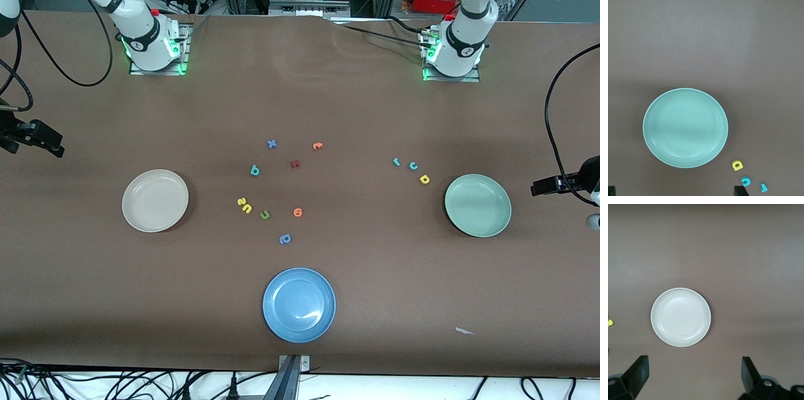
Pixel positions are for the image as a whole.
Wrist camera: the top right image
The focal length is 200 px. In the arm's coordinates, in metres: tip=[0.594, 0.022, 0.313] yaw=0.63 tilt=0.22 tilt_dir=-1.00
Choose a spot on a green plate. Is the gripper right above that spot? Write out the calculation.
Green plate: pixel (685, 128)
Where the gripper would land: (685, 99)
Error right in the picture: about -0.002 m
Error up in the picture: about -0.072 m
Picture right, in the arm's axes = (cos(yaw), sin(yaw)) = (cos(0.63), sin(0.63)) = (0.808, 0.589)
Picture up, in the arm's axes = (-sin(yaw), cos(yaw)) = (-0.589, 0.808)
Move = error right * picture right + error up * picture up = -0.002 * (0.808, 0.589) + (-0.072) * (-0.589, 0.808) = (0.041, -0.059) m
Goal = tip + move = (0.594, 0.022) + (0.041, -0.059) = (0.635, -0.037) m
Distance to move = sqrt(0.041^2 + (-0.059)^2) = 0.072 m
Lined up (within 0.02 m)? 0.072 >= 0.02, so no
